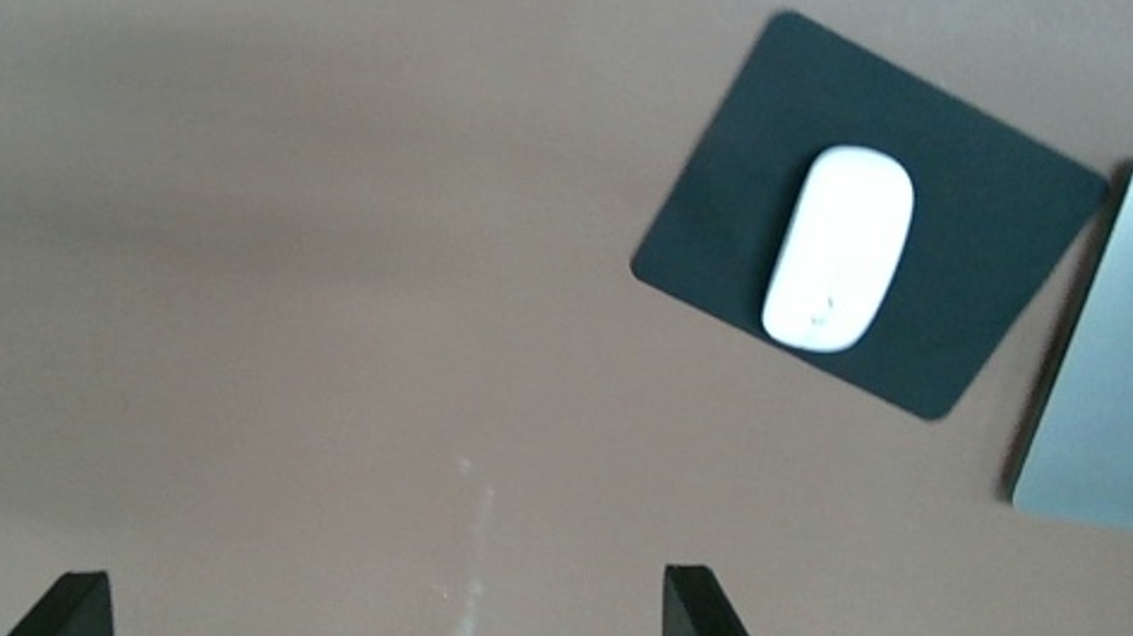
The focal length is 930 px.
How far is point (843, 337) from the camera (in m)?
0.50
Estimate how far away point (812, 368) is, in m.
0.53
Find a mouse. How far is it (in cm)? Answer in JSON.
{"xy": [841, 248], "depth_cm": 47.8}
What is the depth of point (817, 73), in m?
0.48
